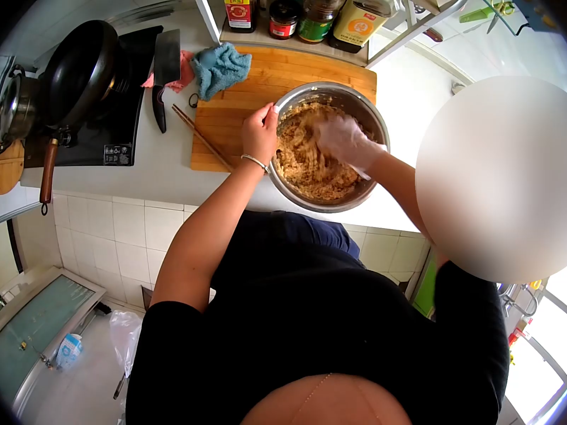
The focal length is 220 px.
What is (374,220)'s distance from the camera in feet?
2.092

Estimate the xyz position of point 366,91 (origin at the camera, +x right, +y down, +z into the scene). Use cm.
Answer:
(20.8, -30.6, 45.8)

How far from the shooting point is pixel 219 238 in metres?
0.309

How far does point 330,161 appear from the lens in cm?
47.8

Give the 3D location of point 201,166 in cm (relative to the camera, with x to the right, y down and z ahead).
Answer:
(-19.1, -10.8, 47.3)

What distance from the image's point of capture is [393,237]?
4.598 feet

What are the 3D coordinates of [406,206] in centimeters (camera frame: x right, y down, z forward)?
(19.6, -1.1, 30.8)

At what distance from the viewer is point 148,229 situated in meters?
1.229

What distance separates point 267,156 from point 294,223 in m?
0.135

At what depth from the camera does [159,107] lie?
0.428 meters

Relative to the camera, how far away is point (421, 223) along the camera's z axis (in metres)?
0.296

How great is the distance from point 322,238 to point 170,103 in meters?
0.477

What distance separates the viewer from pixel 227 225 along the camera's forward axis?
32.2cm

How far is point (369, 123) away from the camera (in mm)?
409
